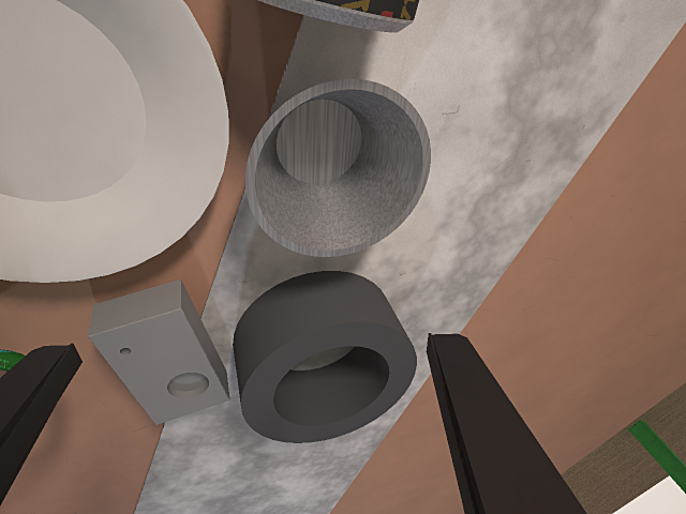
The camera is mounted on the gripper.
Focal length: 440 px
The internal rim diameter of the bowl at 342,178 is 0.077 m.
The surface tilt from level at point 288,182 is 67 deg.
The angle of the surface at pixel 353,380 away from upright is 0 deg.
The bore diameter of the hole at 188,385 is 0.024 m.
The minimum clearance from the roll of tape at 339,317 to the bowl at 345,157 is 0.045 m.
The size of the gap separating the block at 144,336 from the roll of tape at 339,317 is 0.009 m.
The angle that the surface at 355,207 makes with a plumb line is 22 deg.
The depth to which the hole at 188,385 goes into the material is 0.006 m.
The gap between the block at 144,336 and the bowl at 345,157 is 0.072 m.
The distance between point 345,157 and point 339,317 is 0.088 m.
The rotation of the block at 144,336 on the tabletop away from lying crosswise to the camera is 82 deg.
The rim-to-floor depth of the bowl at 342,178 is 0.041 m.
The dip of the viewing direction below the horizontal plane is 50 deg.
